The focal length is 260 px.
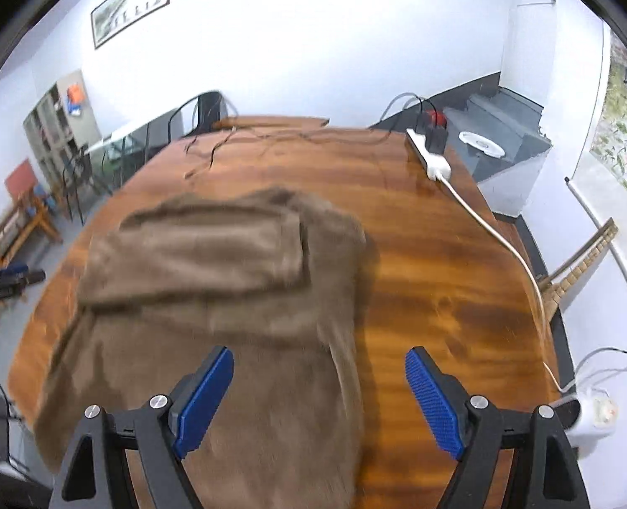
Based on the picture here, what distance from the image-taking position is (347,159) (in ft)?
1.886

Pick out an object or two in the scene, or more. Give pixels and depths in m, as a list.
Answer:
- desk (440, 244): 0.372 m
- garment (214, 277): 0.299 m

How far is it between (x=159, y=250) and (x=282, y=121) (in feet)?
5.885

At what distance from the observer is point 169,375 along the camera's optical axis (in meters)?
0.236

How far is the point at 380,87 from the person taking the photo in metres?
1.728

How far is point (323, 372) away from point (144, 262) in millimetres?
295

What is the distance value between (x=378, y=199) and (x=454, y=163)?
311mm

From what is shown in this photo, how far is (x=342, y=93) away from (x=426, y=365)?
2.228m

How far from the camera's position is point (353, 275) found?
300 mm

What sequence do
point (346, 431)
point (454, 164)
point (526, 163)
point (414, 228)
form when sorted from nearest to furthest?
point (346, 431) < point (414, 228) < point (454, 164) < point (526, 163)

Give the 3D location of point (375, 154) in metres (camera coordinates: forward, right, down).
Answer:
(0.591, 0.149, -0.249)

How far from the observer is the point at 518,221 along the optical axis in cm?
125.9

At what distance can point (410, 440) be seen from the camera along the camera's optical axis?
0.627ft

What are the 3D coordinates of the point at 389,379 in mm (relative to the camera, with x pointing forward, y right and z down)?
(240, 80, 130)

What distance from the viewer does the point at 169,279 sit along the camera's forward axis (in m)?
0.300

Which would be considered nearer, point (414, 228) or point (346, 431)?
point (346, 431)

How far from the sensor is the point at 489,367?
0.759 feet
